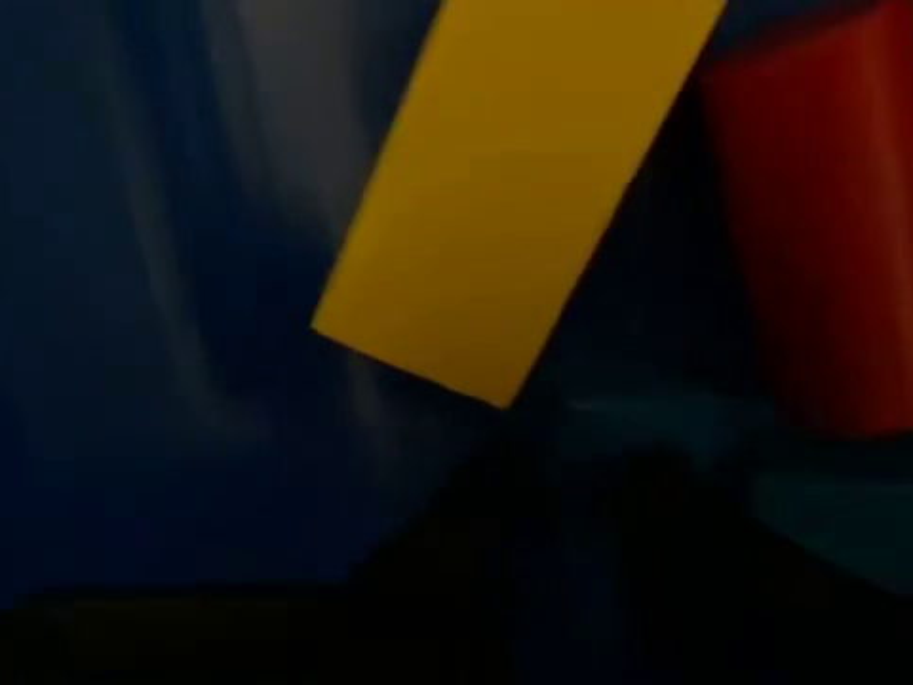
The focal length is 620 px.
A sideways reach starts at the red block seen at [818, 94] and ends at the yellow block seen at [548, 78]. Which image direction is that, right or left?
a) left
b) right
a)
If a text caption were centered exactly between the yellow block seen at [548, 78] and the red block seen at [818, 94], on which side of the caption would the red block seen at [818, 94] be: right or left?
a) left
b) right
b)
